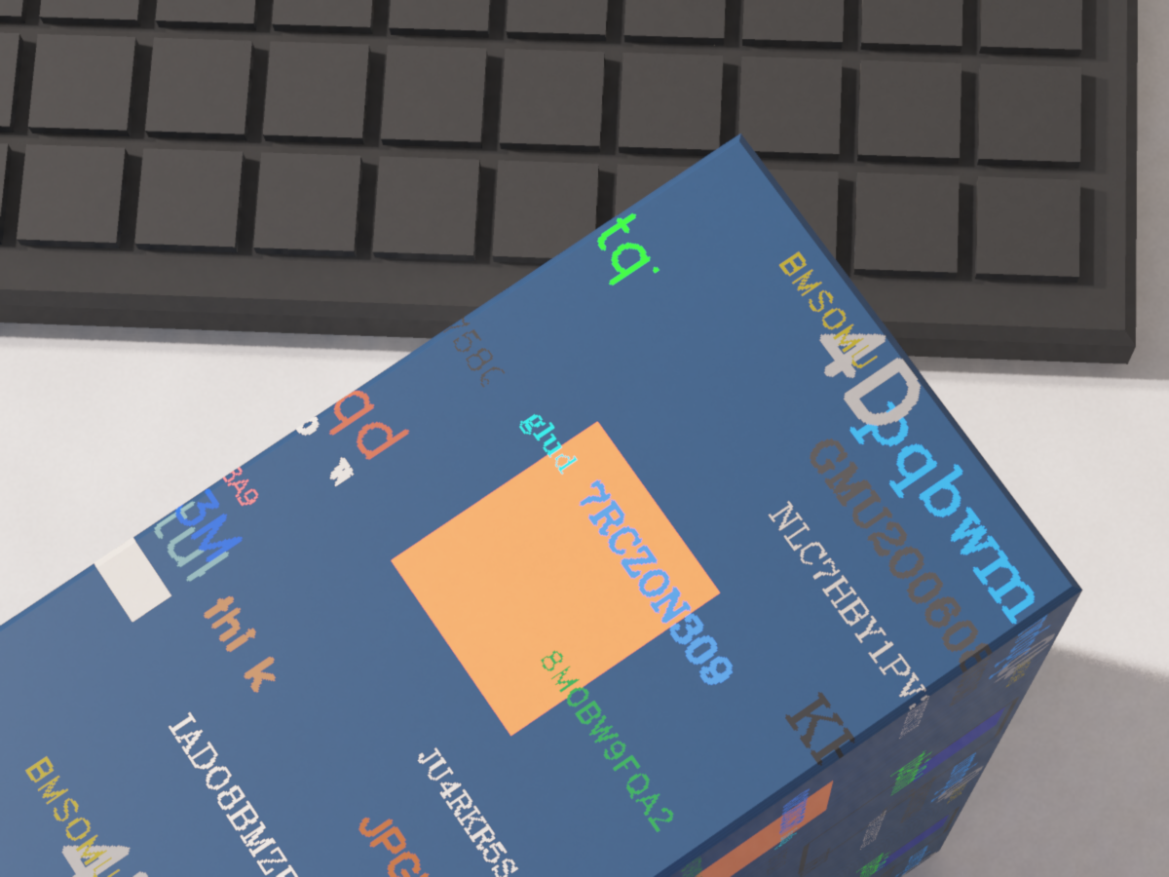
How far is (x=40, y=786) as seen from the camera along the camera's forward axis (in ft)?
0.938

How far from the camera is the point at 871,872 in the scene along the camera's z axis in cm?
42.7

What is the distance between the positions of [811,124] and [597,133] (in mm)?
34

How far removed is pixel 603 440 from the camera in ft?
0.958

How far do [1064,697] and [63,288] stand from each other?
17.1 cm

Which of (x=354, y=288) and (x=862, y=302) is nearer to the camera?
(x=862, y=302)

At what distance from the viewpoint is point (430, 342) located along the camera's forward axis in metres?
0.296

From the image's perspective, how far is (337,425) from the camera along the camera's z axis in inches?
11.56

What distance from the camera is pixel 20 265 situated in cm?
49.0

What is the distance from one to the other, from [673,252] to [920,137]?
0.197m

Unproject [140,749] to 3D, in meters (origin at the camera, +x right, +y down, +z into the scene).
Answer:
(-0.041, 0.029, 0.286)

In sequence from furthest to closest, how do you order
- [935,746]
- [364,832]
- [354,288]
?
[354,288] → [935,746] → [364,832]

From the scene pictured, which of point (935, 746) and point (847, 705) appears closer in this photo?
point (847, 705)

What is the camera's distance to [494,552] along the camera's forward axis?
0.951 feet

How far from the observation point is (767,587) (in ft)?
0.944

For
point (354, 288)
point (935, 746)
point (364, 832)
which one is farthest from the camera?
point (354, 288)

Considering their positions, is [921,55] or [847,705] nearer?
[847,705]

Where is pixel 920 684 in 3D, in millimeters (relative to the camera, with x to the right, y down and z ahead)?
(31, 23, 285)

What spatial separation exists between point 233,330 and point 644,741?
0.227 metres

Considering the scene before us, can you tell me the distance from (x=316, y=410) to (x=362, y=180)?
3.8 cm

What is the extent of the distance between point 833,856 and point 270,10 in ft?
0.642

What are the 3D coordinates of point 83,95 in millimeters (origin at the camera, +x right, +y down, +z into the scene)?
(-81, -55, 494)

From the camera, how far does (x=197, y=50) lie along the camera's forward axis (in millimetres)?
495
